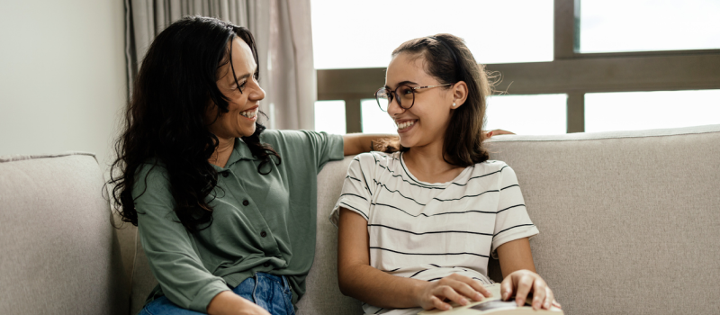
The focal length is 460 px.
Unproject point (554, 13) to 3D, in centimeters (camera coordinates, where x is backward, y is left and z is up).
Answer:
(-248, -104, 77)

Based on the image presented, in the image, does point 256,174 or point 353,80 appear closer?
point 256,174

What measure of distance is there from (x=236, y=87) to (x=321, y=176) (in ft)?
1.32

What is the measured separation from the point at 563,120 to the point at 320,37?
148 centimetres

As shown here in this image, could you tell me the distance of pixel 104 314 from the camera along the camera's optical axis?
1156 mm

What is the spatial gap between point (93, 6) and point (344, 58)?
1.29 m

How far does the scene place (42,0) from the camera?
1.79m

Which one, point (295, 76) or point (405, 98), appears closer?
point (405, 98)

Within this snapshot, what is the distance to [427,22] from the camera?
8.63 ft

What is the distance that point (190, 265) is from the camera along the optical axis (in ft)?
3.07

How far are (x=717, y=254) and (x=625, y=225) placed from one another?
0.73 ft

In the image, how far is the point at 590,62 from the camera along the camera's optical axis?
2.46 metres

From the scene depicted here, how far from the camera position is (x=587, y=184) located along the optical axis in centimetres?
128

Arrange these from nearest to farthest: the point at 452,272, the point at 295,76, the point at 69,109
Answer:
the point at 452,272
the point at 69,109
the point at 295,76

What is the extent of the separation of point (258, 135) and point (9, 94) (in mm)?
981

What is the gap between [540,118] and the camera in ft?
8.81

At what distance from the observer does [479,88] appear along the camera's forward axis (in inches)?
49.8

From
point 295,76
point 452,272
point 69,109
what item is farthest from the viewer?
point 295,76

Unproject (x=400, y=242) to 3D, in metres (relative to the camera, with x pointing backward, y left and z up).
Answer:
(-1.13, -0.10, -0.21)

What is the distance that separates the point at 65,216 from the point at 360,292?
70 centimetres

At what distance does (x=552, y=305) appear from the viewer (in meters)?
0.83

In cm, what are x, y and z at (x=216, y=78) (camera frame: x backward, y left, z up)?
(-112, 35, 19)
